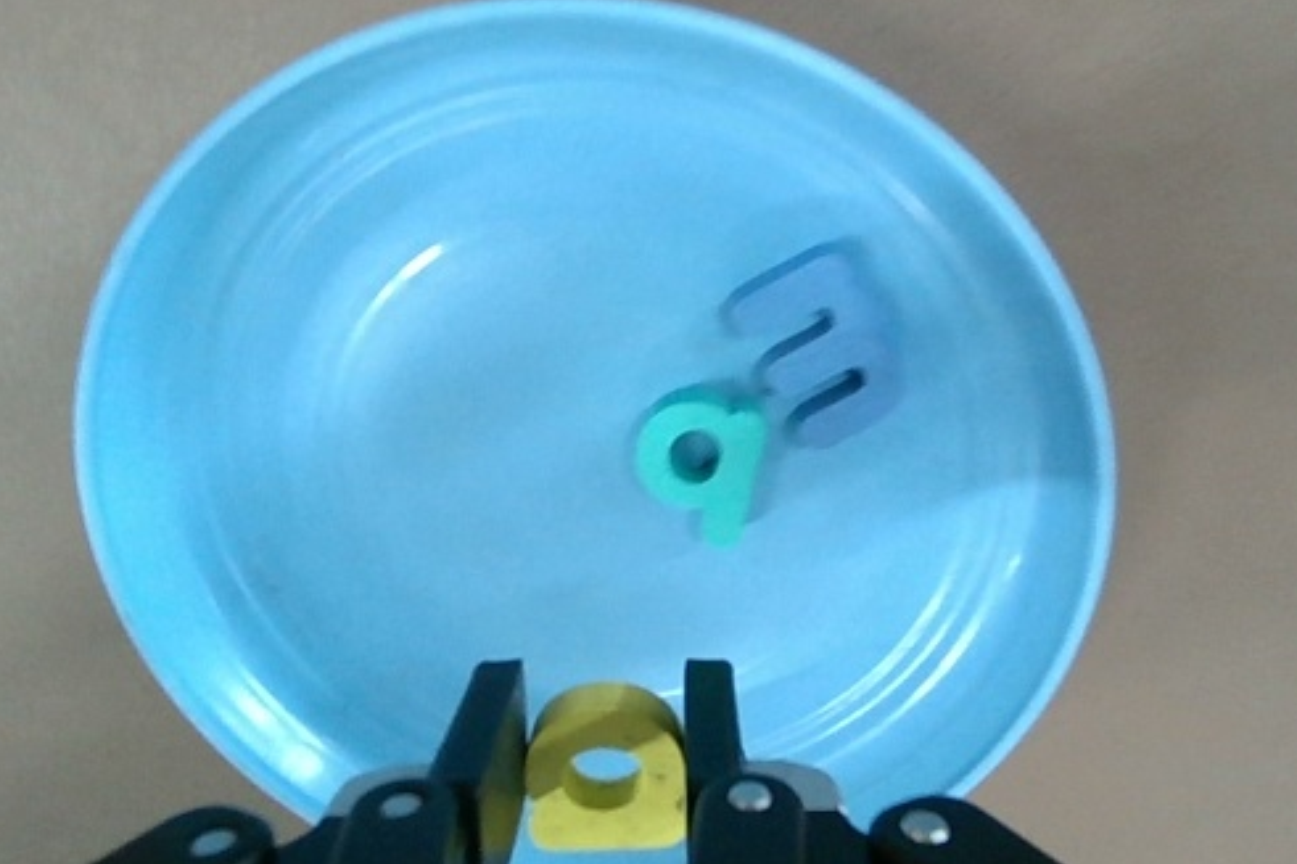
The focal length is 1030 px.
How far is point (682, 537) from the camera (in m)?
0.218
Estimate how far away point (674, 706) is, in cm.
23.0
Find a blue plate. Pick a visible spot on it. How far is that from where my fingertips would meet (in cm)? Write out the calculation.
Where the fingertips would meet: at (604, 718), depth ≈ 16.4 cm
Blue plate: at (291, 558), depth ≈ 22.1 cm
Ahead = object depth - fingertip depth = 22.1 - 16.4 = 5.7 cm
Right of the fingertips ≈ -7.1 cm
Down from the fingertips ≈ -1.3 cm
Straight-line distance = √(ahead² + right² + down²) = √(5.7² + (-7.1)² + (-1.3)²) = 9.2 cm
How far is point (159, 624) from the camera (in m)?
0.212
